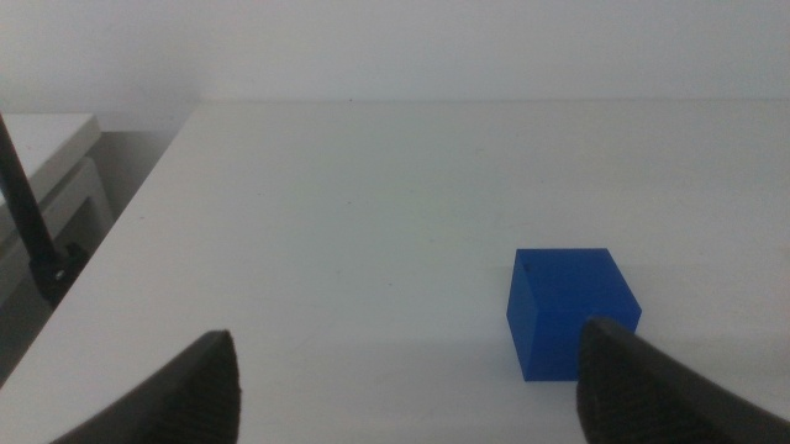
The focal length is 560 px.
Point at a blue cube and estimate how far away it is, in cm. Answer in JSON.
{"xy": [573, 312], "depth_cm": 26.6}
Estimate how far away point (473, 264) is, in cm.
37.7
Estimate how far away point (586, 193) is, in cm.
45.5
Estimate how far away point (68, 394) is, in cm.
29.0
